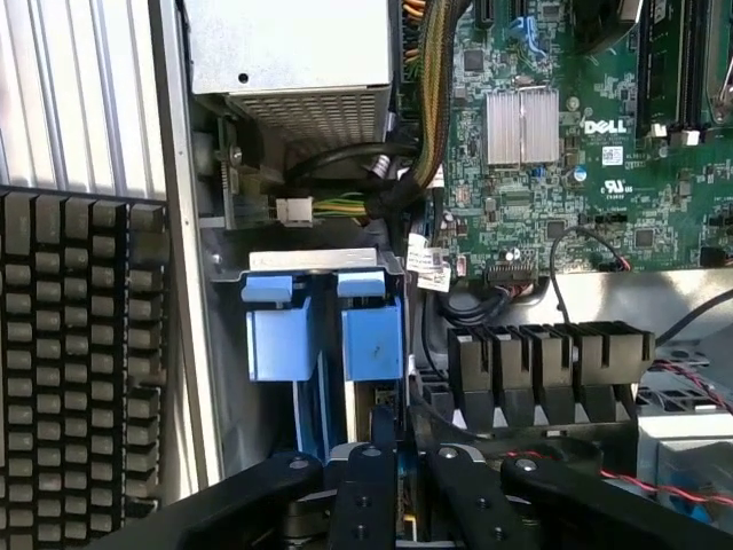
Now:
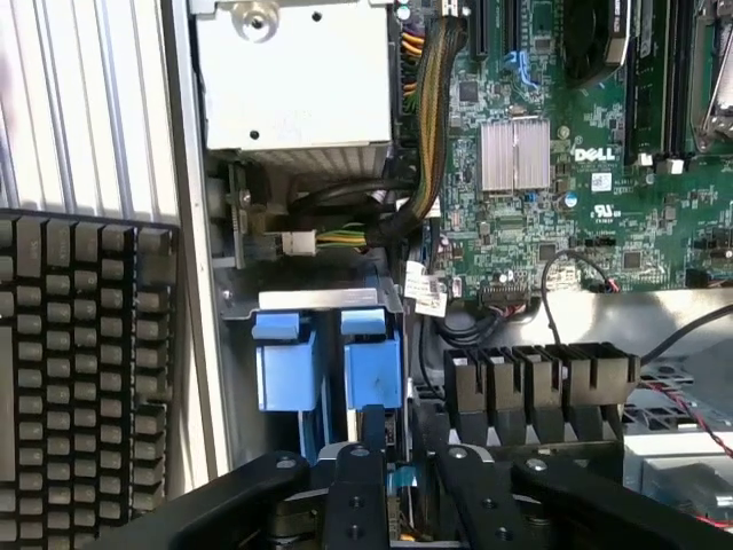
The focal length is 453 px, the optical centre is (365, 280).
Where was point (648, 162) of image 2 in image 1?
[662, 133]
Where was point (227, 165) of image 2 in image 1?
[216, 118]
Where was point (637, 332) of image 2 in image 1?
[650, 313]
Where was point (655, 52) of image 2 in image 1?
[670, 15]
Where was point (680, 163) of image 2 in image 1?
[696, 134]
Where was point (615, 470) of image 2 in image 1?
[629, 453]
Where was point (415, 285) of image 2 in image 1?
[417, 259]
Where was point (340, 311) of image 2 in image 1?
[337, 273]
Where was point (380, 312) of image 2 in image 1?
[380, 274]
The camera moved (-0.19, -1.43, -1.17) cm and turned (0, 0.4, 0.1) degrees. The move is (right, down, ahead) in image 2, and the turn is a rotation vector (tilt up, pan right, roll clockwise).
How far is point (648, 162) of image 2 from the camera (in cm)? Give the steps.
Same point in image 1: (662, 133)
Lens distortion: small
Without the rotation = (662, 133) rotated by (0, -0.4, -0.1) degrees = (657, 133)
Shift in y = 133 − 162 = -29 px
Pixels from centre = 133 − 280 = -147 px
Depth = (focal length × move down − pixels from centre × move ahead) / shift = (453 × (-1.43) − (-147) × (-1.17)) / (-29) = (-647.79 − 171.99) / (-29) = -819.78 / (-29) = 28.3 cm
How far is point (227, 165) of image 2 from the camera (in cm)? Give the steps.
Same point in image 1: (216, 118)
Lens distortion: small
Without the rotation = (216, 118) rotated by (0, -0.4, -0.1) degrees = (212, 118)
Shift in y = 118 − 165 = -47 px
Pixels from centre = 118 − 280 = -162 px
Depth = (focal length × move down − pixels from centre × move ahead) / shift = (453 × (-1.43) − (-162) × (-1.17)) / (-47) = (-647.79 − 189.54) / (-47) = -837.33 / (-47) = 17.8 cm
